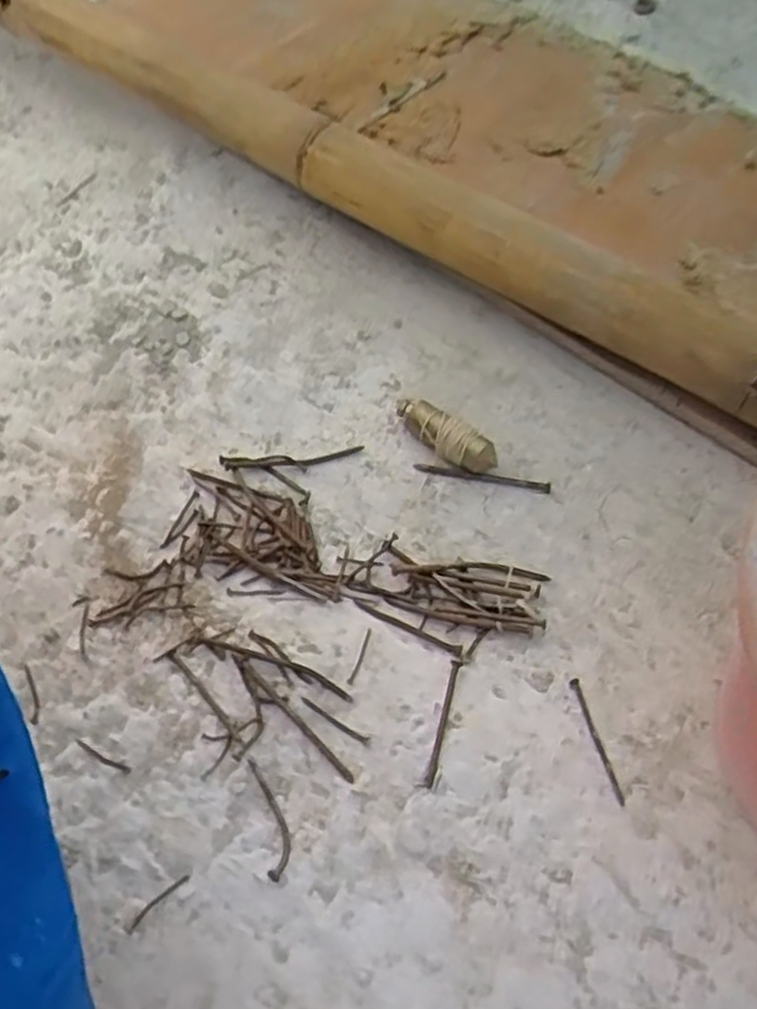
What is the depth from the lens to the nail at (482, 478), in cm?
53.4
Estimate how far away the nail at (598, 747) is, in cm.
44.1
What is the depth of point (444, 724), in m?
0.444
